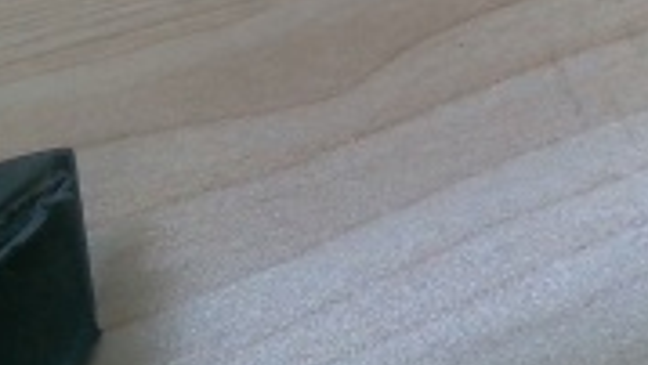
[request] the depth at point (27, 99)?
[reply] 11.5 cm
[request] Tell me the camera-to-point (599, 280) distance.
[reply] 9.8 cm
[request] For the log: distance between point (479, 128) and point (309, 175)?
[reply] 2.4 cm
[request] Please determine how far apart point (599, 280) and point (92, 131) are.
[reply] 7.1 cm
